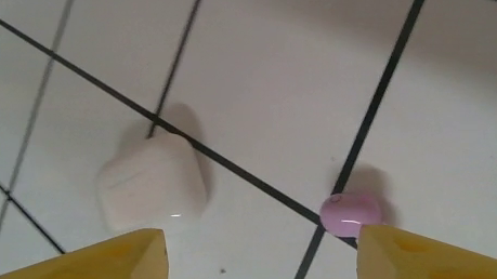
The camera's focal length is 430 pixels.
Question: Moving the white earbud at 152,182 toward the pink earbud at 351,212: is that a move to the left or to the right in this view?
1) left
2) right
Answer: 2

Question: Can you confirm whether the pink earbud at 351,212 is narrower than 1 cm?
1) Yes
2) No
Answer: 2

